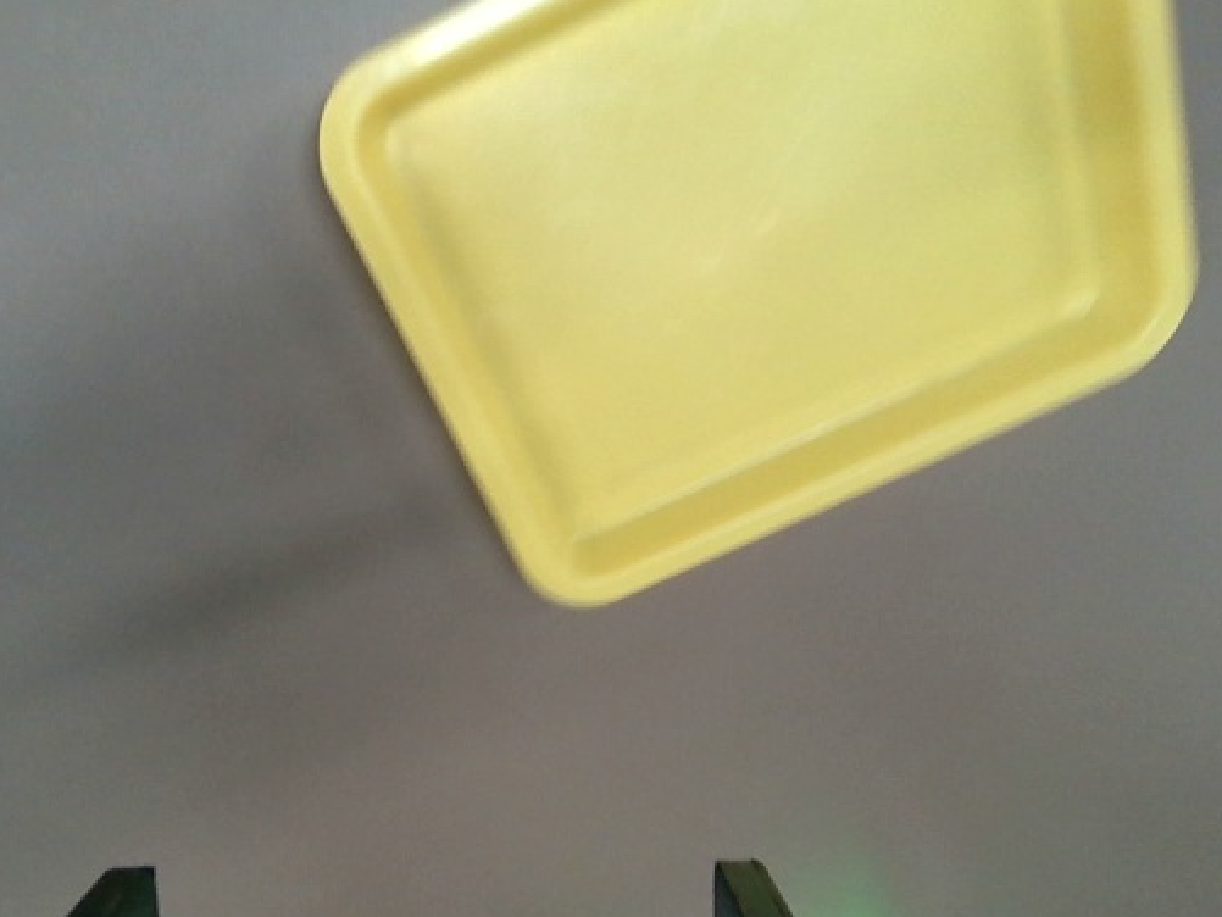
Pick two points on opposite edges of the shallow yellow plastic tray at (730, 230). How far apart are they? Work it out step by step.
Actual span ≈ 33.3 cm
Opposite edges: (415, 355), (1169, 22)
Span in pixels = √((1169 - 415)² + (355 - 22)²) = 824 px
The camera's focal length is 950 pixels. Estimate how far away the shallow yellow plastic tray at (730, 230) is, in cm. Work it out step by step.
Distance from the camera = focal length · actual span / span in pixels = 950 · 33.3 / 824 = 38.4 cm
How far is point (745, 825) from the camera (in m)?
0.577
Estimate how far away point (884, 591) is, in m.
0.512
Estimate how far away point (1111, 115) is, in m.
0.402
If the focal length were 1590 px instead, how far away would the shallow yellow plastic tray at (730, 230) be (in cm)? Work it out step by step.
Distance from the camera = focal length · actual span / span in pixels = 1590 · 33.3 / 824 = 64.3 cm
